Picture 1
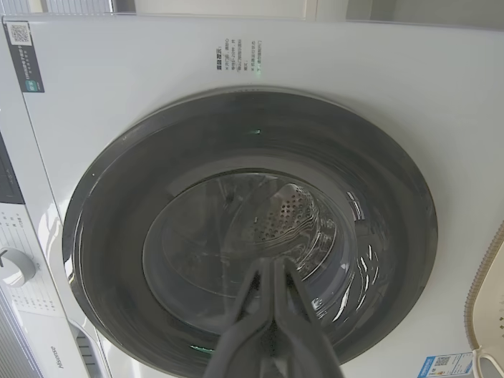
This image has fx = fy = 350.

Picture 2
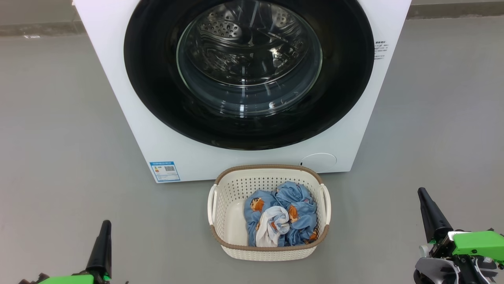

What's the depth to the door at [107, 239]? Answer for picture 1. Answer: ~425 millimetres
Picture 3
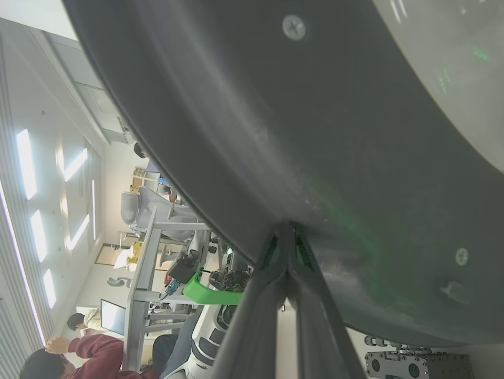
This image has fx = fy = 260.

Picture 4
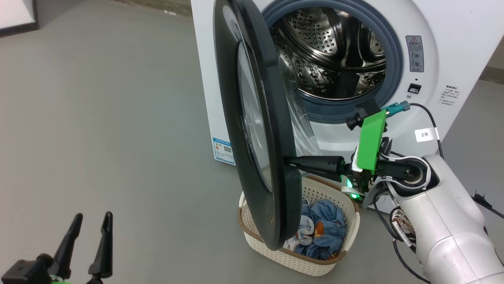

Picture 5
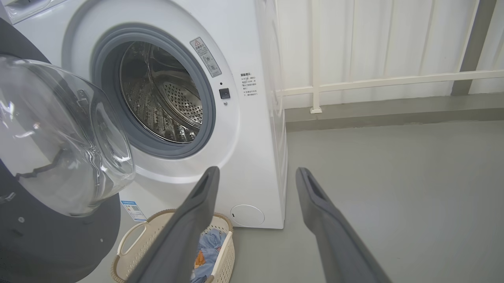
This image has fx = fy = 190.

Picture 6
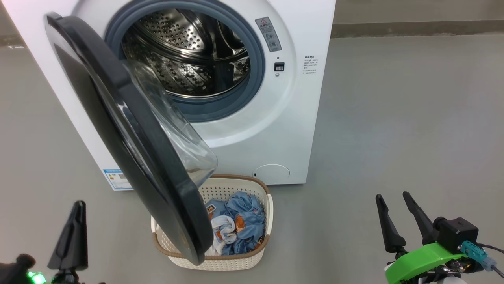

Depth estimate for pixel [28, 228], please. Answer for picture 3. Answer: ~3490 millimetres
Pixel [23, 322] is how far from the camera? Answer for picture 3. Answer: ~3492 millimetres
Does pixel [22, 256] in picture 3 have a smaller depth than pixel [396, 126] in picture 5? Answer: No
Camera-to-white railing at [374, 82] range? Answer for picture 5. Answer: ~1152 millimetres
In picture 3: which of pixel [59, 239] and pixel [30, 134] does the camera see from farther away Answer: Pixel [59, 239]
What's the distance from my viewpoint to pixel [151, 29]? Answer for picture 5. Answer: ~399 millimetres
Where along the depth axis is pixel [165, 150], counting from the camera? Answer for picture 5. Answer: ~583 millimetres
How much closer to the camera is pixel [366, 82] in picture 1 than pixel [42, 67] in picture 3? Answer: 2993 millimetres
